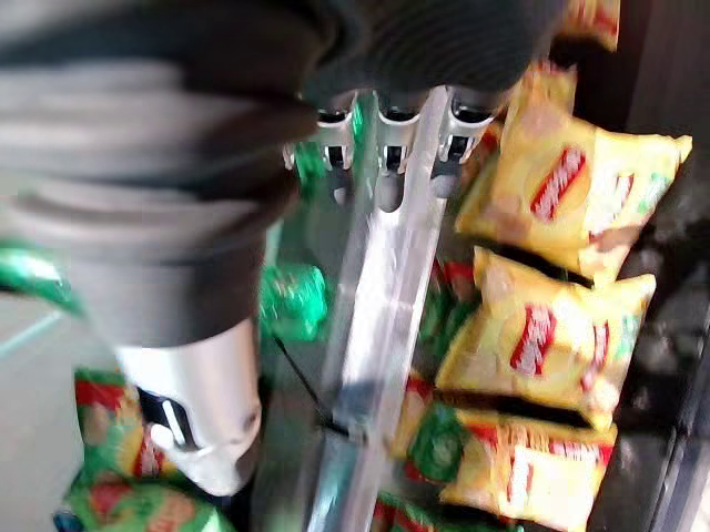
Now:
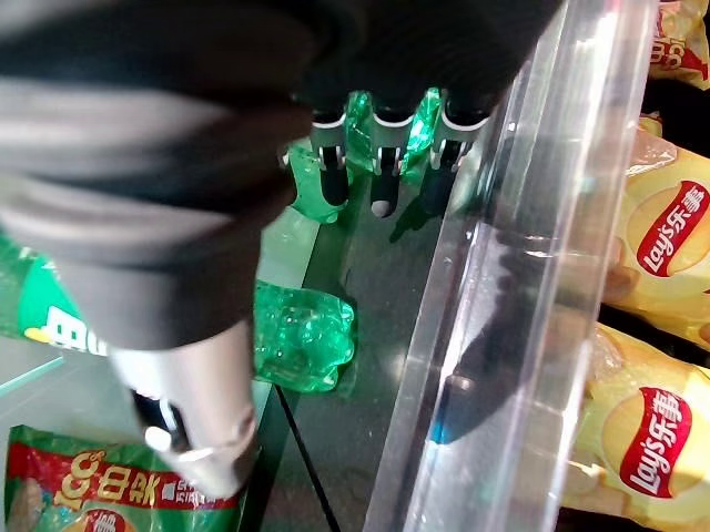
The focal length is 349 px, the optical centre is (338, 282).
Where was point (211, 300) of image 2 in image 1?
on the gripper
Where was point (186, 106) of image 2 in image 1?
on the gripper
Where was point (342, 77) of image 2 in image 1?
on the gripper
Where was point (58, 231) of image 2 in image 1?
on the gripper
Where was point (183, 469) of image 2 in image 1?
on the gripper
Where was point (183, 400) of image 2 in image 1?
on the gripper
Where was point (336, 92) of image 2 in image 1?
on the gripper
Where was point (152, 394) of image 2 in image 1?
on the gripper
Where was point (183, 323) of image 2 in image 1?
on the gripper
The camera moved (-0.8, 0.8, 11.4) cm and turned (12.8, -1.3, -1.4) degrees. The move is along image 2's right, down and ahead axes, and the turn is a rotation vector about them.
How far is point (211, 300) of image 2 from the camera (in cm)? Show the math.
In image 1: it moves with the camera, so can't triangulate
Depth by eye ≈ 6.0 cm
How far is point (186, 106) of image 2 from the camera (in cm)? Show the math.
In image 1: it moves with the camera, so can't triangulate
Depth by eye ≈ 4.3 cm
